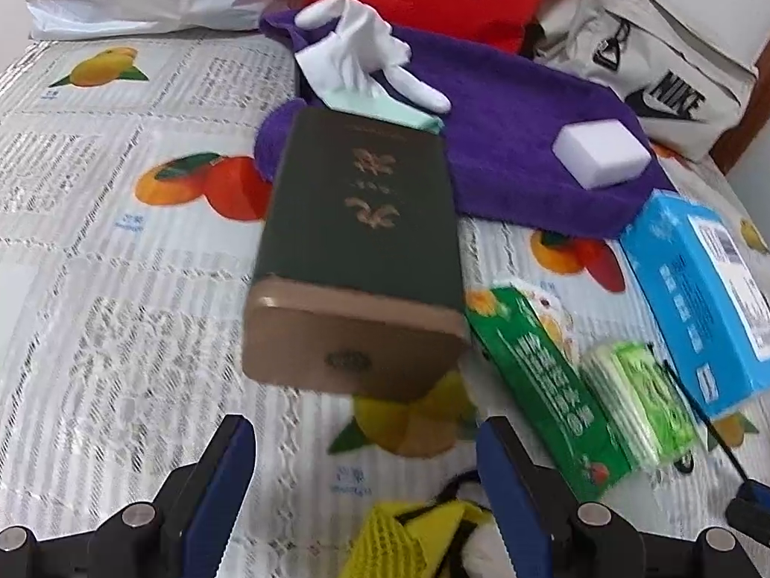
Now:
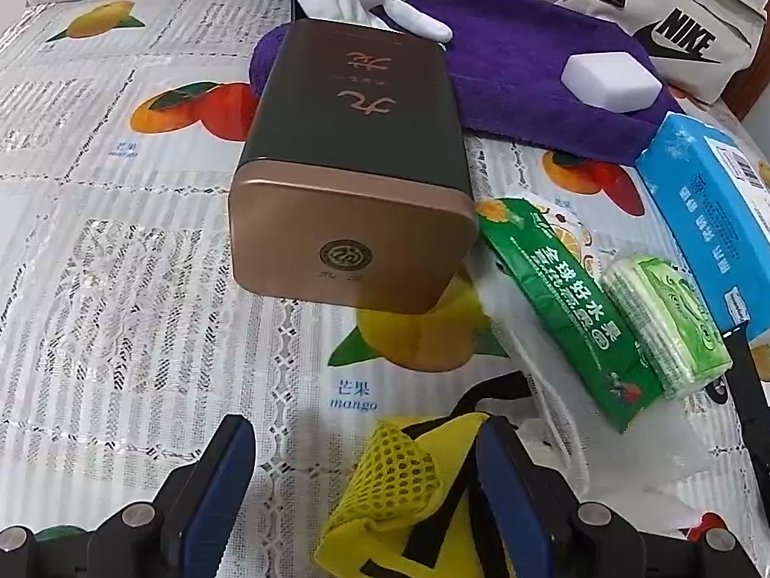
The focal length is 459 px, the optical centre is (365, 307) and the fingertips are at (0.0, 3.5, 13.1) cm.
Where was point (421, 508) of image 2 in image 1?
out of view
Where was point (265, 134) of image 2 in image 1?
[277, 245]
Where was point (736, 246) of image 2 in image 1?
[710, 328]
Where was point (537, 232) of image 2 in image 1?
[522, 320]
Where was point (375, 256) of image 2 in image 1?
[374, 364]
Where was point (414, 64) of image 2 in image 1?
[416, 165]
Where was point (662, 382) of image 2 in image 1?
[630, 462]
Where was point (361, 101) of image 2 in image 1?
[366, 212]
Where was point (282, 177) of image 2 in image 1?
[294, 298]
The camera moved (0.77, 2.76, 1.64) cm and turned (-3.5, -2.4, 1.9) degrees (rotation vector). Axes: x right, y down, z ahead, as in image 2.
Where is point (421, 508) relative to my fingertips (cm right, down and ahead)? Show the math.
In image 1: out of view, so can't triangulate
Depth ≈ 12.2 cm
Right of the camera ≈ 1.6 cm
Down from the camera ≈ 5.8 cm
From the fingertips = (right, down, depth) - fingertips = (1.6, 5.8, 12.2) - (0.0, 3.5, 13.1) = (1.6, 2.3, -0.9) cm
Would closing now pinch that exact spot? no
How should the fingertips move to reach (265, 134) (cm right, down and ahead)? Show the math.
In image 1: (277, 245)
Lens distortion: too large to triangulate
Depth ≈ 14.0 cm
Right of the camera ≈ -3.3 cm
Down from the camera ≈ -5.7 cm
From the fingertips = (right, down, depth) - fingertips = (-3.3, -5.7, 14.0) - (0.0, 3.5, 13.1) = (-3.3, -9.2, 0.9) cm
Would closing now pinch that exact spot? no
